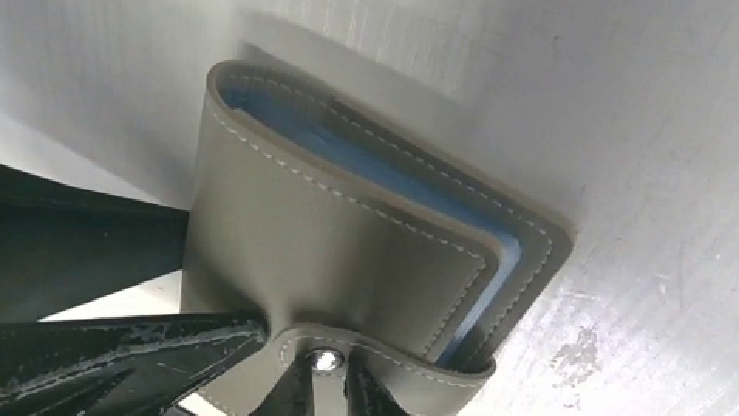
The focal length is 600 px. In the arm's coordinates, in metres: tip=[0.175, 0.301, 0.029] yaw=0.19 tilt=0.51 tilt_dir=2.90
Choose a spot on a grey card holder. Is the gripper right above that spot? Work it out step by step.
Grey card holder: at (336, 226)
Spot straight below the gripper: (325, 368)
Gap right in the image ≈ 0.003 m
Gap up in the image ≈ 0.042 m
Image right, in the arm's axes = (cos(yaw), sin(yaw)) = (cos(0.19), sin(0.19)) = (0.982, 0.189)
Image up, in the arm's axes = (-sin(yaw), cos(yaw)) = (-0.189, 0.982)
Move = gap right · image right + gap up · image up = 0.003 · (0.982, 0.189) + 0.042 · (-0.189, 0.982) = (-0.005, 0.042) m
Target = tip + move = (0.175, 0.301) + (-0.005, 0.042) = (0.170, 0.343) m
Length of the move = √((-0.005)² + 0.042²) = 0.042 m
Lined up (within 0.02 m)? 0.042 ≥ 0.02, so no
